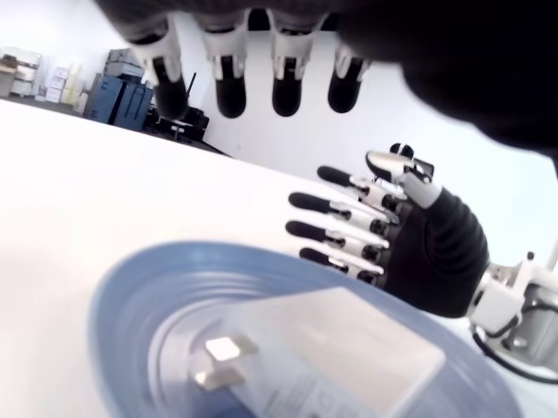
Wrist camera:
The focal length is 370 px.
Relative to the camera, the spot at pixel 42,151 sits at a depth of 27.8 centimeters.
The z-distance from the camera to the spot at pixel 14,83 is 410.4 centimeters.
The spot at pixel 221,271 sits 16.1 centimeters from the camera.
